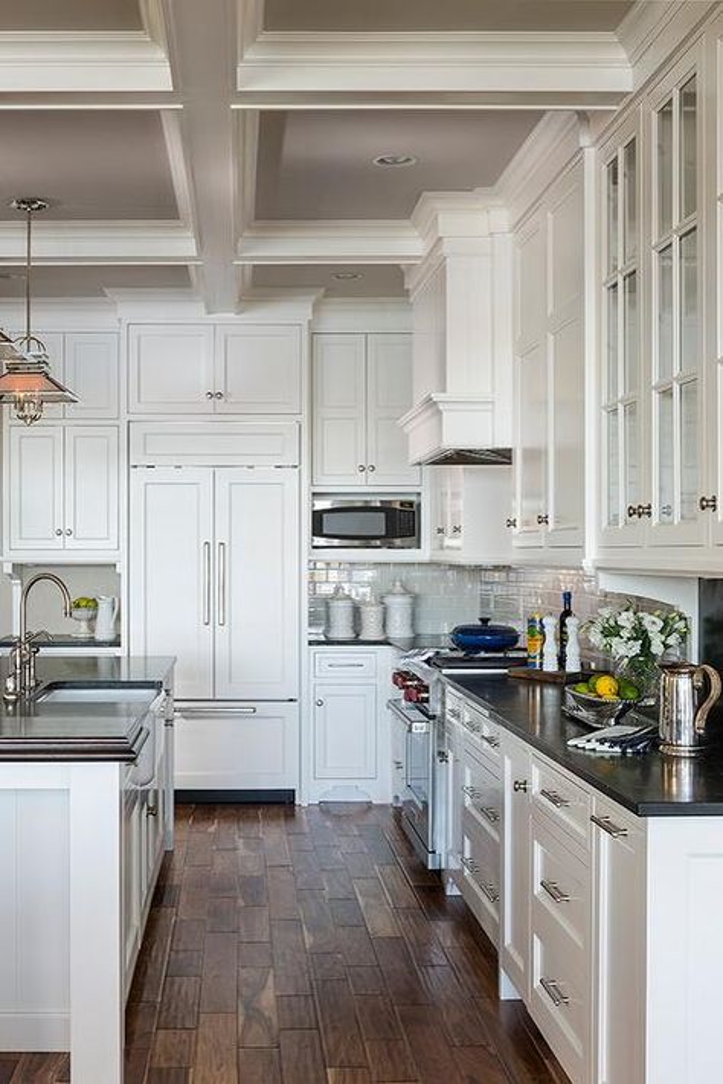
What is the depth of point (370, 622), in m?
6.766
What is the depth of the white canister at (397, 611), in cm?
681.6
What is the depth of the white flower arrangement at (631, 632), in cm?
328.9
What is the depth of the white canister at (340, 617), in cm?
676.2
